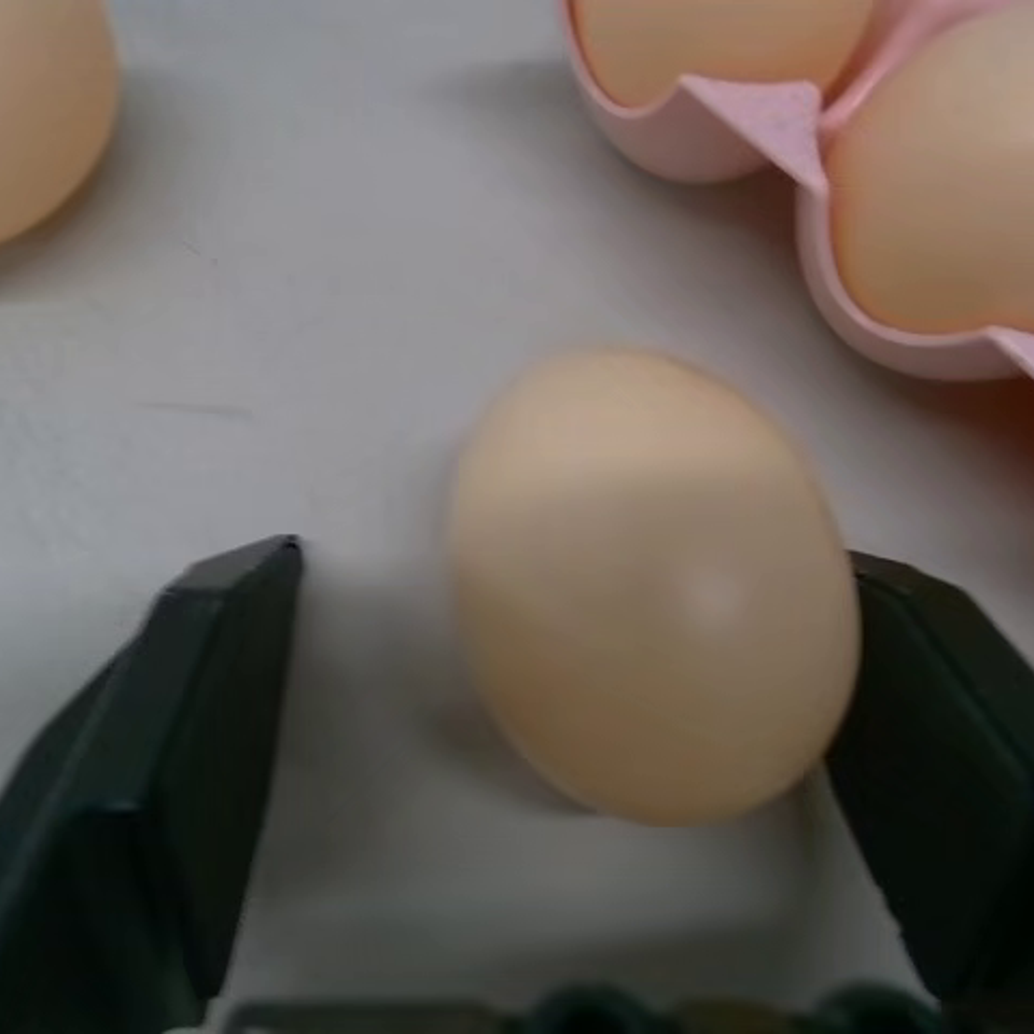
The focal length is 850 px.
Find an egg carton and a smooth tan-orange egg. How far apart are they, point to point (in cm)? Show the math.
Egg carton: at (720, 130), depth ≈ 10.0 cm
Smooth tan-orange egg: at (643, 44), depth ≈ 10.1 cm
Difference across the image ≈ 1.4 cm
Depth difference = 10.1 − 10.0 = 0.1 cm
Total distance = √(difference across the image² + depth difference²) = √(1.4² + 0.1²) = 1.4 cm
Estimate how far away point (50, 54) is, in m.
0.097
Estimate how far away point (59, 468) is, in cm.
10.4
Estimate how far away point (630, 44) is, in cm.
10.2
